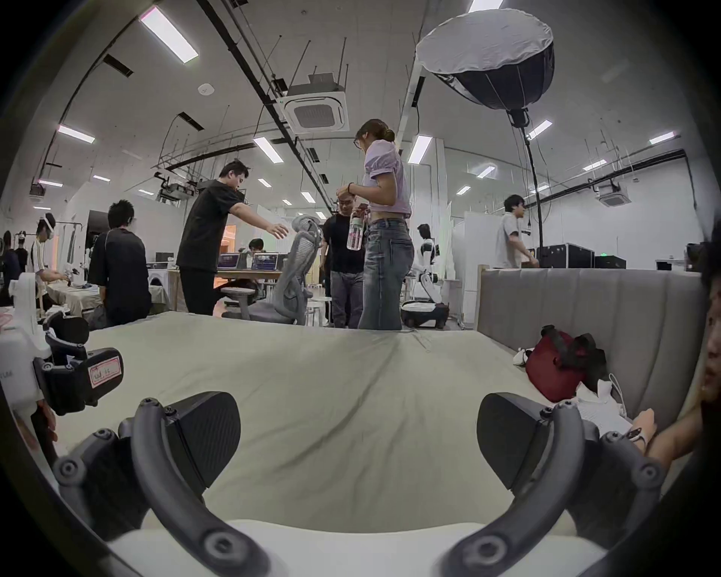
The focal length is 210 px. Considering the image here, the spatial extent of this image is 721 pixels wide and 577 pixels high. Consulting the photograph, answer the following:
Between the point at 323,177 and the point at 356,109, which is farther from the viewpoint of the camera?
the point at 323,177

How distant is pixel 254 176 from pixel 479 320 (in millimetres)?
7952

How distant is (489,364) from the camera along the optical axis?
0.64 meters

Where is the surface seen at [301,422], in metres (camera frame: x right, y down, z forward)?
(-0.118, 0.265, 0.362)

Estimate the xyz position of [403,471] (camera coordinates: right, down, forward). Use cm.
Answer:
(6.6, 28.5, 25.1)

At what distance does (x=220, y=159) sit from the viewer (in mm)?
5128

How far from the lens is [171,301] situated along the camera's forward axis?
189.7 centimetres

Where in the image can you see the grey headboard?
(585, 304)

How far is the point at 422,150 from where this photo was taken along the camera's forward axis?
3.77 m

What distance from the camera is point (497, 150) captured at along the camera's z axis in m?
4.73

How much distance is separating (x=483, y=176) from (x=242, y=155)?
7.78 metres

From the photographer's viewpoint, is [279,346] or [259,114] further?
[259,114]

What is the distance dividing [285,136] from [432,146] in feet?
13.79

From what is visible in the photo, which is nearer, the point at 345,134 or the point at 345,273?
the point at 345,273

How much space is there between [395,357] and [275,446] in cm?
52.9

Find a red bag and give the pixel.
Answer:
(558,366)

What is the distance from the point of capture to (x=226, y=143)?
4226mm

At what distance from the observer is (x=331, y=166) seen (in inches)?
254.91

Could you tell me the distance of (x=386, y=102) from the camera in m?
3.65
